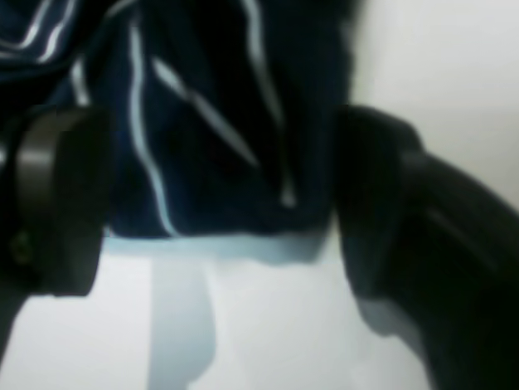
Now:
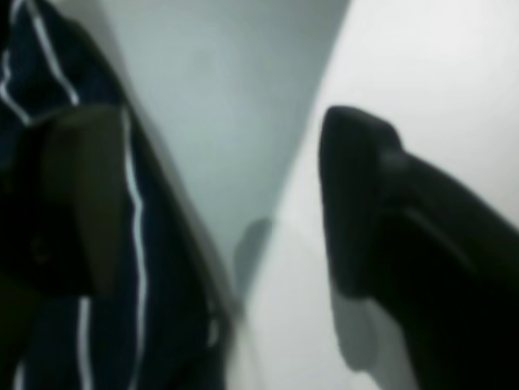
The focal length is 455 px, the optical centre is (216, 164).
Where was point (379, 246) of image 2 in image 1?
on the gripper
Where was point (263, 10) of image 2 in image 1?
out of view
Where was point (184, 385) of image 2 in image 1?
out of view
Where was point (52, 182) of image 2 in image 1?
on the gripper
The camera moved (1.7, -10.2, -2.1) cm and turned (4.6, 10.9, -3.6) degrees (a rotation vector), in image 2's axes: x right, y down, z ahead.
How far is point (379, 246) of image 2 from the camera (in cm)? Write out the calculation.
Same point in image 1: it moves with the camera, so can't triangulate
Depth: about 8.1 cm
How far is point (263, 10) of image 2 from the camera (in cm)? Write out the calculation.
Same point in image 1: out of view, so can't triangulate
Depth: about 16.3 cm
